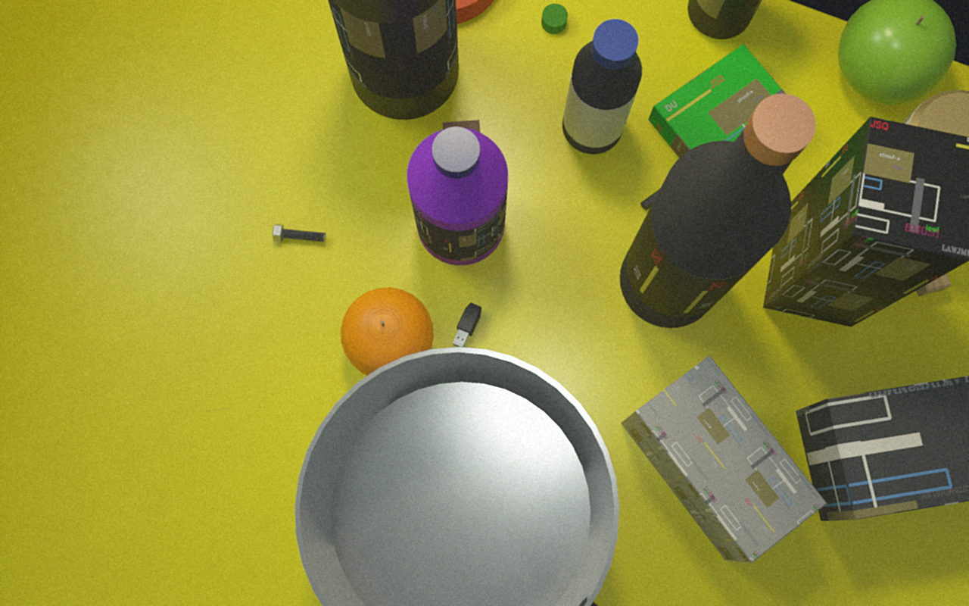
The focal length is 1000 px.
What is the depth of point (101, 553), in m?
0.722
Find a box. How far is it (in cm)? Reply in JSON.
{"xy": [873, 224], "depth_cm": 57.9}
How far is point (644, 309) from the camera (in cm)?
73.6
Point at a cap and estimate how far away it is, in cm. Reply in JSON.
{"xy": [554, 18], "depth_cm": 80.4}
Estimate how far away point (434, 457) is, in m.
0.734
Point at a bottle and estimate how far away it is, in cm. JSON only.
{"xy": [715, 217], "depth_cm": 55.3}
